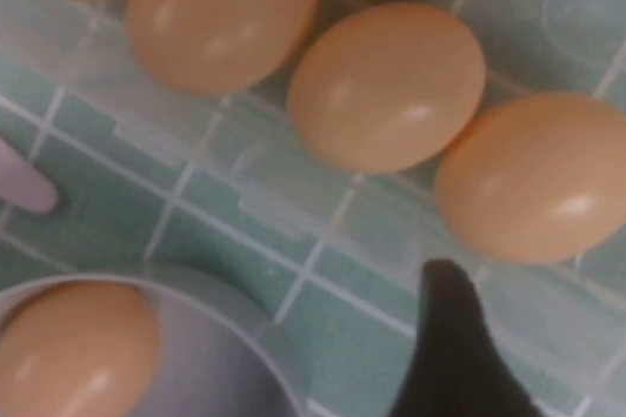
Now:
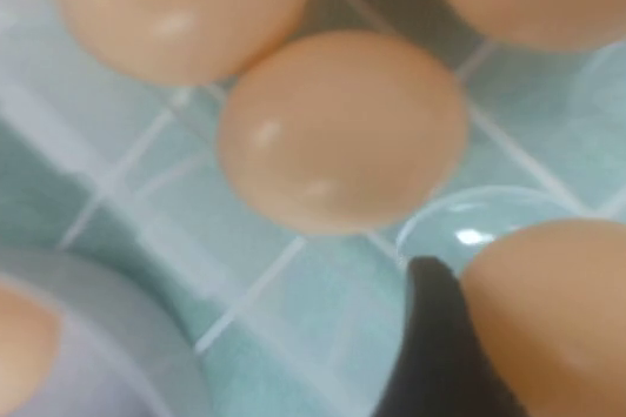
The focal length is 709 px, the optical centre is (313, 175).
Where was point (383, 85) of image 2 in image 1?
[385, 46]
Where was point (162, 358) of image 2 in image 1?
[255, 322]
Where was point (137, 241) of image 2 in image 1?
[207, 240]
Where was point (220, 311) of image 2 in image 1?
[290, 282]
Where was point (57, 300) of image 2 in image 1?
[163, 284]
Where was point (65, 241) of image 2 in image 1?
[147, 255]
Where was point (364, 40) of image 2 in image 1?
[362, 18]
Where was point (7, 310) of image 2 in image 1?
[117, 314]
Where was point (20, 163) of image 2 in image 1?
[97, 198]
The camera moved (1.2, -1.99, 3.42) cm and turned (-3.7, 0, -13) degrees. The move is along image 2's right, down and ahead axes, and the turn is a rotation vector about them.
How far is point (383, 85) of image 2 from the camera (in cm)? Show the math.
In image 1: (385, 46)
Lens distortion: small
Without the rotation = (385, 46) rotated by (3.7, 0, 13) degrees = (419, 18)
Shift in y = 18 − 85 = -67 px
Pixels from centre = 18 − 175 = -157 px
Depth = (focal length × move down − pixels from centre × move ahead) ÷ shift = (709 × (-1.99) − (-157) × 3.42) ÷ (-67) = (-1410.91 − (-536.94)) ÷ (-67) = -873.97 ÷ (-67) = 13.0 cm
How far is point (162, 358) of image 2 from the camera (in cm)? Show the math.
In image 1: (255, 322)
Lens distortion: small
Without the rotation = (255, 322) rotated by (3.7, 0, 13) degrees = (229, 259)
Shift in y = 259 − 358 = -99 px
Pixels from centre = 259 − 175 = 84 px
Depth = (focal length × move down − pixels from centre × move ahead) ÷ shift = (709 × (-1.99) − 84 × 3.42) ÷ (-99) = (-1410.91 − 287.28) ÷ (-99) = -1698.19 ÷ (-99) = 17.2 cm
